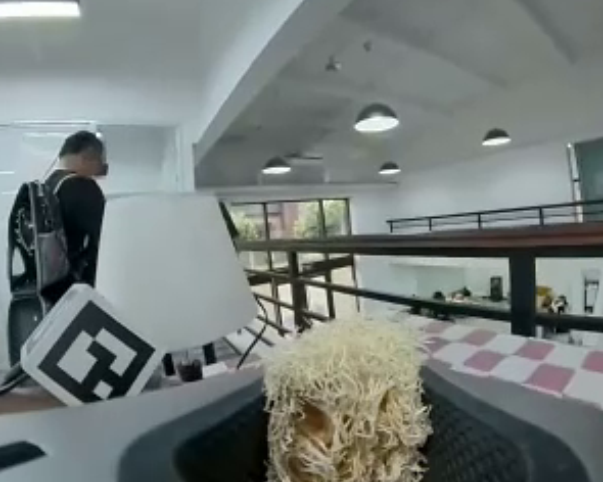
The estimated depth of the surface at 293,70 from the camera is 4.40 meters.
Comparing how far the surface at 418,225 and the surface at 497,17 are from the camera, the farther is the surface at 418,225.
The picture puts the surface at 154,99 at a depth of 3.23 meters.
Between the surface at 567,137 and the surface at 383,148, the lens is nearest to the surface at 567,137.
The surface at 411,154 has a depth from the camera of 7.35 meters.
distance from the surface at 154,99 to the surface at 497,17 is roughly 4.47 meters
